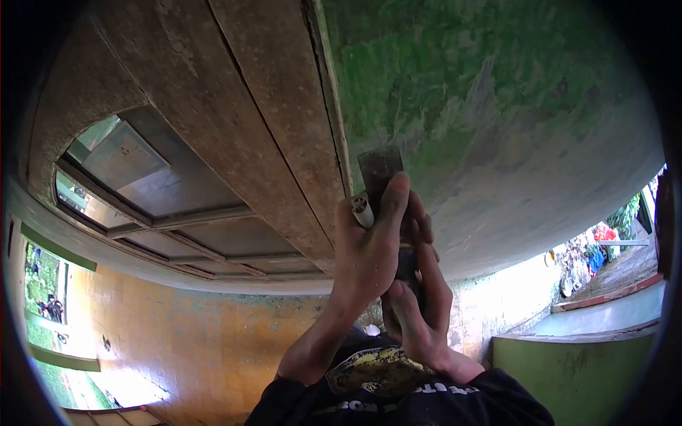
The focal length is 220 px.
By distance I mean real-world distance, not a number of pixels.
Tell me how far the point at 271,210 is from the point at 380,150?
176 millimetres

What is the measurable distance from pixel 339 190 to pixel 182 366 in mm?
2531

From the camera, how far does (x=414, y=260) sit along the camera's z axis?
18.9 cm

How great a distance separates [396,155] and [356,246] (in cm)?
8.5

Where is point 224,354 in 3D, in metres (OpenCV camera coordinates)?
(-1.032, 1.176, 1.504)

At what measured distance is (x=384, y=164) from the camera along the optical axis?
0.587ft

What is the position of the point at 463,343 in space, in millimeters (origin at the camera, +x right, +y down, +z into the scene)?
(1021, 979, 1373)

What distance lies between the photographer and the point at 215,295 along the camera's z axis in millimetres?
1773

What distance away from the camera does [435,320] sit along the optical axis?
174mm

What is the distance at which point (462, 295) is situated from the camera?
1544mm

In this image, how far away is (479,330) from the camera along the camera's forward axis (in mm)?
1386

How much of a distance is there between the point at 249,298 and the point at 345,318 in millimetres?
1808

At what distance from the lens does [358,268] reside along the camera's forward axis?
0.556 ft

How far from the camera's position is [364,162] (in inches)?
7.07

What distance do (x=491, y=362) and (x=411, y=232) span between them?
6.934 ft

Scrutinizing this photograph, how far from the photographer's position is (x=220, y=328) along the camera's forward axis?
5.380 feet

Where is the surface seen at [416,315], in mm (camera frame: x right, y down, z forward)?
(69, 82, 175)
